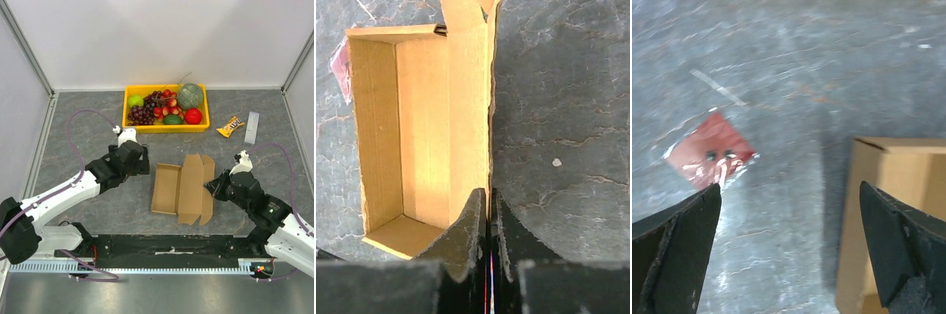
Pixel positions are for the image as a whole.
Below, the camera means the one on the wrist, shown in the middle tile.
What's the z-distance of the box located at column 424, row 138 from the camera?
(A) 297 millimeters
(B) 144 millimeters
(A)
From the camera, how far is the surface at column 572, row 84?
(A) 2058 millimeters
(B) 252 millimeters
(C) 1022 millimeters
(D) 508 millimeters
(B)
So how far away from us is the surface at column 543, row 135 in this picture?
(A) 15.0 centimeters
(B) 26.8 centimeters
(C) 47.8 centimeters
(B)
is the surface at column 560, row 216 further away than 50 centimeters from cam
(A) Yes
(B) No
(B)
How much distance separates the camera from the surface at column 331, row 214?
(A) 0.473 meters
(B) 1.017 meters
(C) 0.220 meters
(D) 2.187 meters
(A)
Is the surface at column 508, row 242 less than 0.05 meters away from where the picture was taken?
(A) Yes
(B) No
(B)
